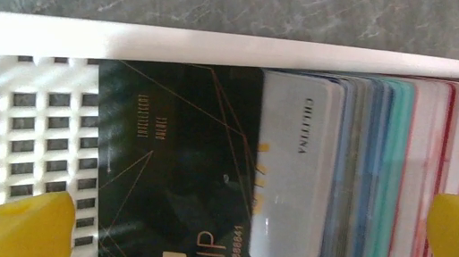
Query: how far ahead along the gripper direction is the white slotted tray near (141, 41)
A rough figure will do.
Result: About 10 mm.
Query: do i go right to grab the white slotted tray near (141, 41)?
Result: No.
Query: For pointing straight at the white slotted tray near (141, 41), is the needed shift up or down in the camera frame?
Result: Up.
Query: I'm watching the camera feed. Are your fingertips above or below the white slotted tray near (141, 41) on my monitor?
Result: Below.
